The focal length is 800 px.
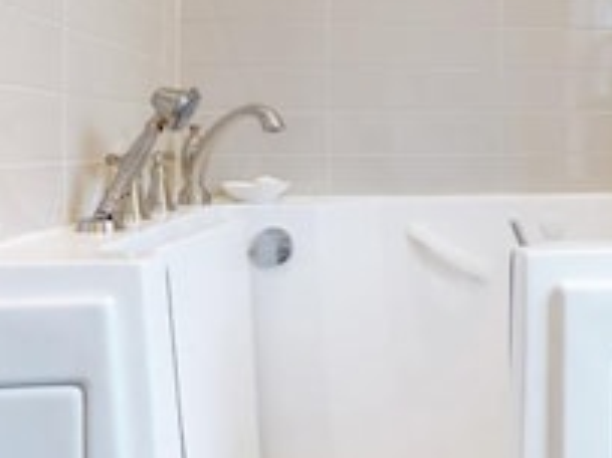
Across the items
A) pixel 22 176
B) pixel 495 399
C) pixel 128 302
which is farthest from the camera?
pixel 495 399

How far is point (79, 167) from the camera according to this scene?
1271 mm

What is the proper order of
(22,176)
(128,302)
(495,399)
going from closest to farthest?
(128,302) → (22,176) → (495,399)

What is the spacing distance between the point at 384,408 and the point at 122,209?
0.77 m

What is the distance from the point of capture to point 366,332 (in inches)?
67.0

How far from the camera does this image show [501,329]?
1.67 m

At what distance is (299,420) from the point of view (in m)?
1.70

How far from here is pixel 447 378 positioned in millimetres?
1685

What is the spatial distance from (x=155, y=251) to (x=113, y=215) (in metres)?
0.23

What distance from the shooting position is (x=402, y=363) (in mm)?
1693

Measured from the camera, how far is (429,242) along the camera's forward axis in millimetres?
1718

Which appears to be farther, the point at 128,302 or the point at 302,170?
the point at 302,170

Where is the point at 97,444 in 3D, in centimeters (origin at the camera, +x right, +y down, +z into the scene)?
(-18, 20, 83)

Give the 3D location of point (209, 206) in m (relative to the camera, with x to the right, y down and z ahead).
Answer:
(-0.18, -0.05, 1.68)

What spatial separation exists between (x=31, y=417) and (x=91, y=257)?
0.16 meters

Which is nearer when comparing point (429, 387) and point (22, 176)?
point (22, 176)

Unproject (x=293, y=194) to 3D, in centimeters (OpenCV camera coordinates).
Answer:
(-1, -8, 185)

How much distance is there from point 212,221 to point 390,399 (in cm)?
54

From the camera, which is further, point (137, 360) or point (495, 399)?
point (495, 399)

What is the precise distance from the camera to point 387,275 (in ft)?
5.66

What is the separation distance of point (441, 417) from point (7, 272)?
1.09 m

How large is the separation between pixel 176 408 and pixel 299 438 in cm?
78

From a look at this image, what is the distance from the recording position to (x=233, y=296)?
1.46 m
